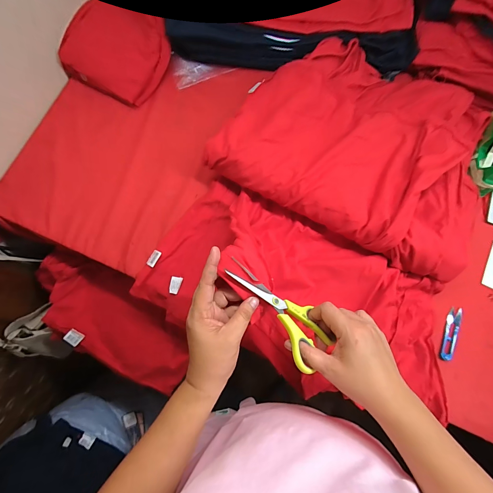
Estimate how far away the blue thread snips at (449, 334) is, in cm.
53.1
